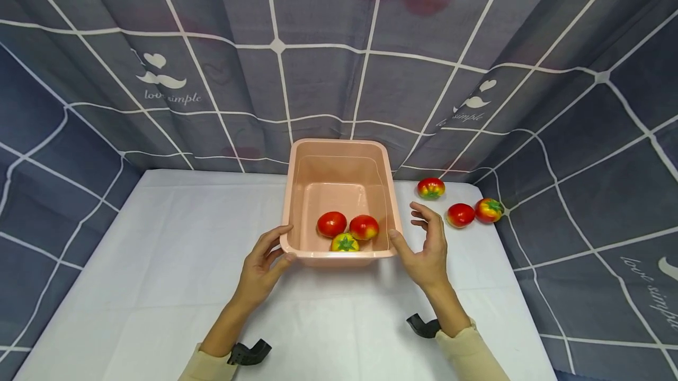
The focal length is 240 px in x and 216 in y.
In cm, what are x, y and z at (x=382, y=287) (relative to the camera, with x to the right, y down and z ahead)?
(9.4, 25.0, 56.4)

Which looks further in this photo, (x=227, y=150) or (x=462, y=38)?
(x=227, y=150)

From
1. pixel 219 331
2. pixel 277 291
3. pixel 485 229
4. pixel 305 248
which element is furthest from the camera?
pixel 485 229

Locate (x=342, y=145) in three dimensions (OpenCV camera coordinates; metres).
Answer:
(0.002, -0.121, 0.602)

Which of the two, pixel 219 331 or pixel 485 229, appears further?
pixel 485 229

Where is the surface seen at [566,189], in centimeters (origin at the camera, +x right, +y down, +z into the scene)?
(45.2, -0.2, 49.3)

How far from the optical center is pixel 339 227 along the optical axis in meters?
0.602

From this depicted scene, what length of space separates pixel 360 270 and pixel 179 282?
406 mm

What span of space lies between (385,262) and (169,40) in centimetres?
64.2

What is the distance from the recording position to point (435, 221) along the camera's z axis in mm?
413

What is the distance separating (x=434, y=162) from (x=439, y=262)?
1.189ft

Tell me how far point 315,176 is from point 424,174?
0.324 m

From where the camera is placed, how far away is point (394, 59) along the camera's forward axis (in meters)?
0.428

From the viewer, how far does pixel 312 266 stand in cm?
56.7

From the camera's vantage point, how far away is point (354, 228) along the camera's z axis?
22.38 inches

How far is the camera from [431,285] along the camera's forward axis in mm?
403

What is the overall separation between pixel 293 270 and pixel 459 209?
467 mm

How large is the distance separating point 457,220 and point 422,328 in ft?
1.078

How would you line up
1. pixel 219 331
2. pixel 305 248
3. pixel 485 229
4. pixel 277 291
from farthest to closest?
pixel 485 229, pixel 305 248, pixel 277 291, pixel 219 331

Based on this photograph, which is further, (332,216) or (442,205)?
(442,205)

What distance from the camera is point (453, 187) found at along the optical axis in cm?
77.0

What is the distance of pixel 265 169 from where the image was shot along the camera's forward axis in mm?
712

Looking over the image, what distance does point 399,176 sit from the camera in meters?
0.717
